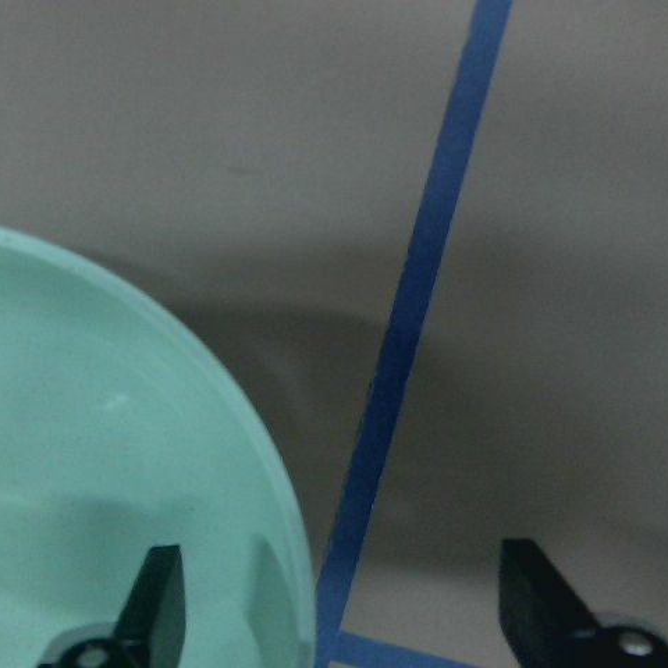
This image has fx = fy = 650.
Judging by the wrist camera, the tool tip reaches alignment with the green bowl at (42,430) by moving up.
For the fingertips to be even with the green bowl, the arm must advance 20 millimetres.
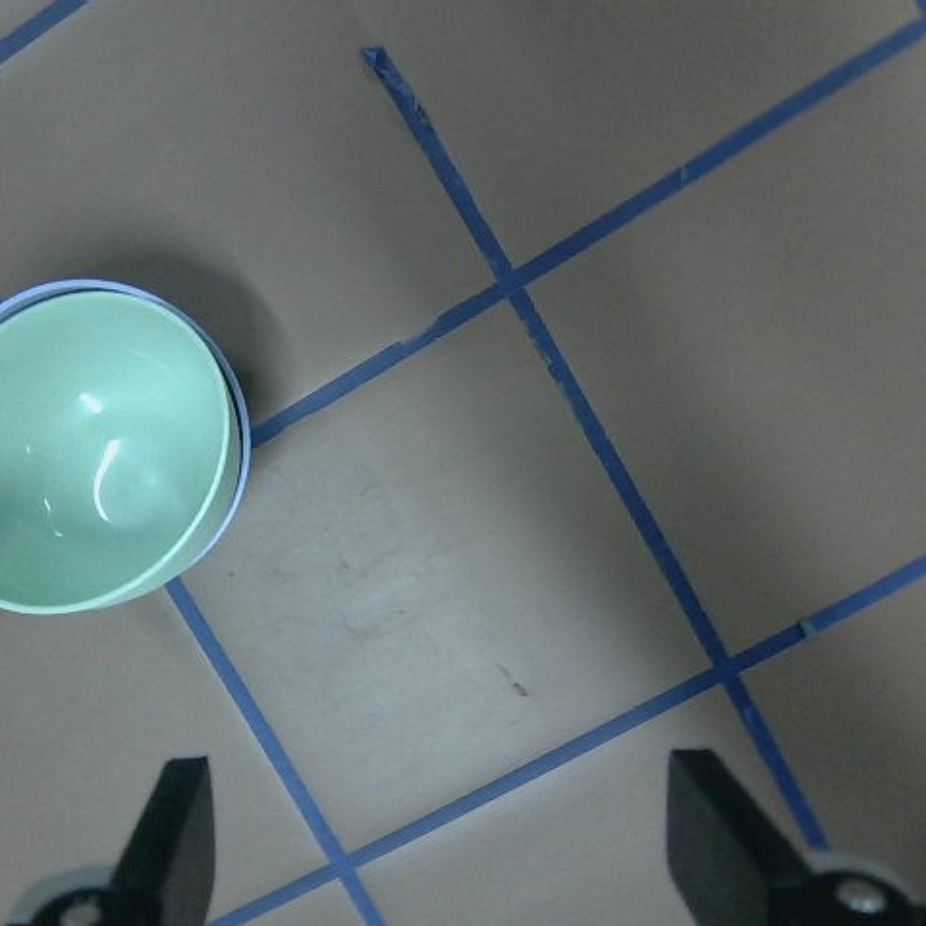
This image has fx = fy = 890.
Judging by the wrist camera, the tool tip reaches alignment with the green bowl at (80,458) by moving up.
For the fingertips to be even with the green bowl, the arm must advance 319 millimetres.
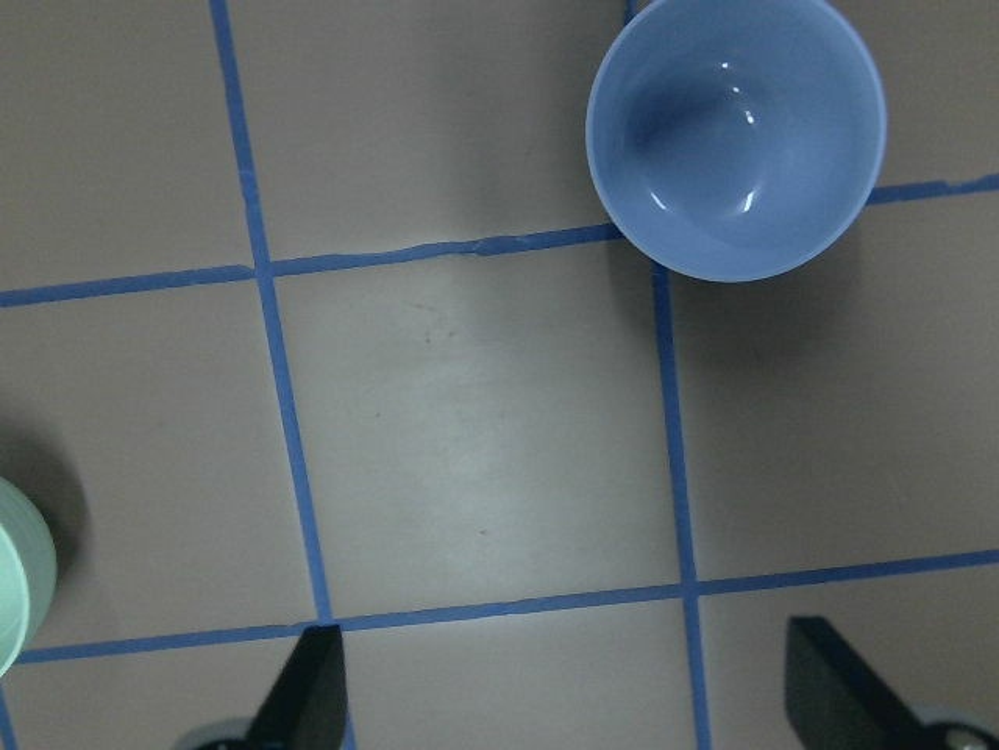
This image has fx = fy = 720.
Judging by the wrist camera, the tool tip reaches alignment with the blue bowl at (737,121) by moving up.
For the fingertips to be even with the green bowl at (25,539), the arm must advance 245 millimetres.
